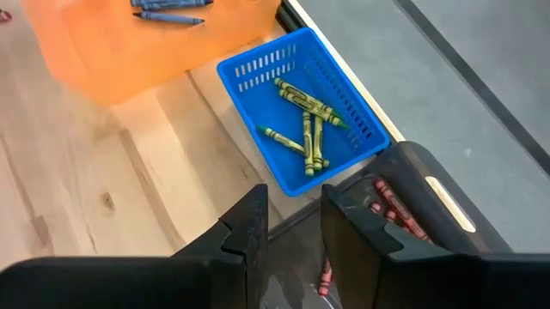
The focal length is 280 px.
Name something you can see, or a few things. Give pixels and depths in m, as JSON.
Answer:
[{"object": "grey bin", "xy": [412, 202], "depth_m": 0.284}, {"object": "blue bin", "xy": [296, 120], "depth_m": 0.322}]

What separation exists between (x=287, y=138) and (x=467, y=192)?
1190 mm

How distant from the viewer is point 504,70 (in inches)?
54.41

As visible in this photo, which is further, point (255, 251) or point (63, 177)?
point (63, 177)

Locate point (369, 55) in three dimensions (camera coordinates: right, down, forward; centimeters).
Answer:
(46.8, -47.6, 136.5)

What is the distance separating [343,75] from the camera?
0.279 m

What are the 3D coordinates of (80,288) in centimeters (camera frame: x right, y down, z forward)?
(-2.3, 1.7, 3.4)

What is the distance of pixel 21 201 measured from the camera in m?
0.284

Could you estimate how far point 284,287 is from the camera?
0.268 m

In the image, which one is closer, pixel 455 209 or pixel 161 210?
pixel 455 209

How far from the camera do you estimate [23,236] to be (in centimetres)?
27.3

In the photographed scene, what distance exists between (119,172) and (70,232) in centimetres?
7.3

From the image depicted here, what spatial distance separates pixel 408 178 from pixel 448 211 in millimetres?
44

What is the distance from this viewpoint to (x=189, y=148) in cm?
31.0

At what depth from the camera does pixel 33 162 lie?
297 millimetres

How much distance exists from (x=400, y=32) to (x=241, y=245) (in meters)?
1.644

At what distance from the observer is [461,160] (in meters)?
1.213

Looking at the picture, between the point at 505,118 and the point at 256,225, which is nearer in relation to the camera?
the point at 256,225
